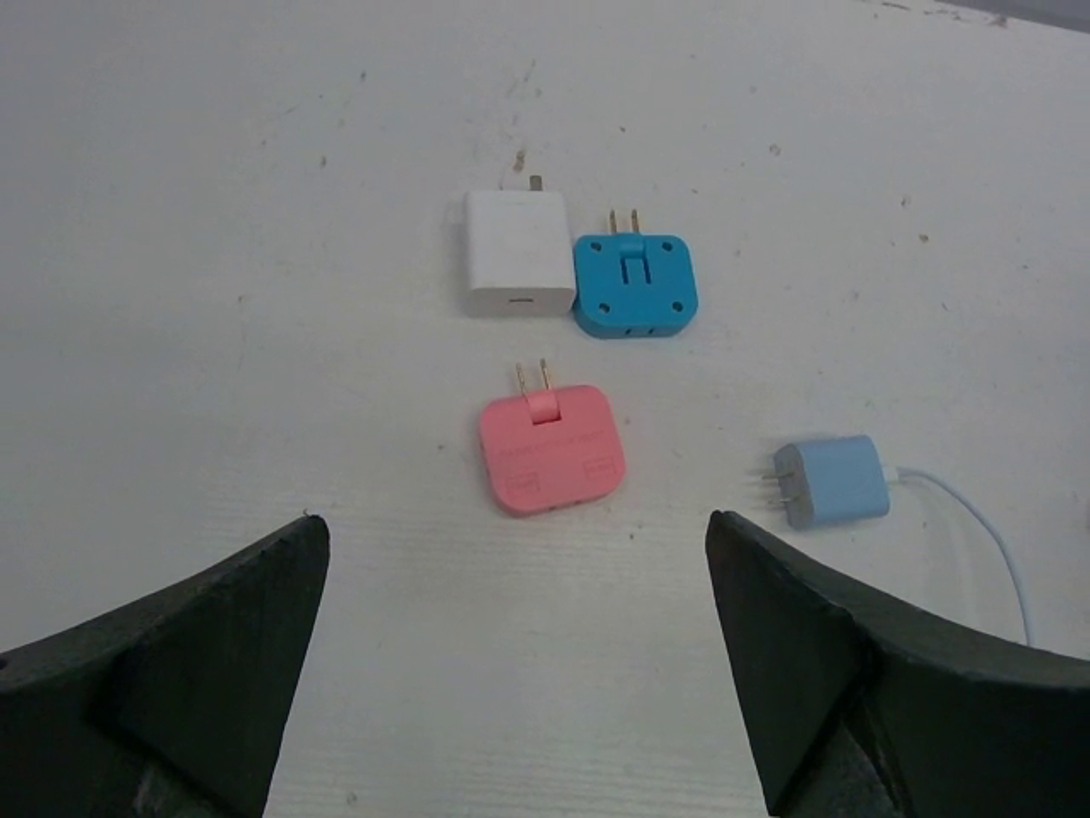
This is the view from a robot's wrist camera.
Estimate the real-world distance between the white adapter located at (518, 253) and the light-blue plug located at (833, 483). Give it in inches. roughly 7.5 in
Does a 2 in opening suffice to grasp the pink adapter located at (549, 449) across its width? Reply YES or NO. NO.
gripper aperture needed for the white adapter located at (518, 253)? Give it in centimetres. Probably around 5.2 cm.
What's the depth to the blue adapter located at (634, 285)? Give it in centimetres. Depth: 34.8 cm.
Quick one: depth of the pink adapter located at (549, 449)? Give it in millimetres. I'd say 312 mm.
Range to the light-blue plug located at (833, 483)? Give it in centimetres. It's roughly 32.1 cm from the lens.
